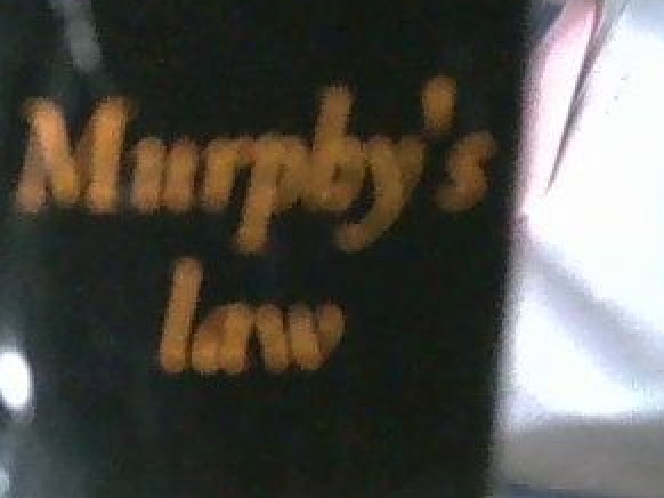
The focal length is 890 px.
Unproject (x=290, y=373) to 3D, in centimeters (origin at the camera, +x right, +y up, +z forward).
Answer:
(-0.2, -0.6, 4.4)

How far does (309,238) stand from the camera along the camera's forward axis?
0.140ft

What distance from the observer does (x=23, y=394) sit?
1.66 inches

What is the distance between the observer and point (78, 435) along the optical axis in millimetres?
43

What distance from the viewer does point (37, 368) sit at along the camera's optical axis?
42 millimetres

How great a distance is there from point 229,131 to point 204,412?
0.54 inches

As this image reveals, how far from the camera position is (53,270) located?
0.041 meters

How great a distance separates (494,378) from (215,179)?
17 millimetres

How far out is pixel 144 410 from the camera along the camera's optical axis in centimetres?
4.3

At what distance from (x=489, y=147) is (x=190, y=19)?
0.59 inches

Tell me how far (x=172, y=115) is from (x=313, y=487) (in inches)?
0.78

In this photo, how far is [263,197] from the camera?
0.042 metres

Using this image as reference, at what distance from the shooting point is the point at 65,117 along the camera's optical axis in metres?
0.040

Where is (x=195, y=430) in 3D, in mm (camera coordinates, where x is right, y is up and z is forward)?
(-7, -9, 44)

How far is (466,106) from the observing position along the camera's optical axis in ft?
0.140

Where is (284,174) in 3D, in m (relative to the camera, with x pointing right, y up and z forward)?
(-0.002, 0.003, 0.042)
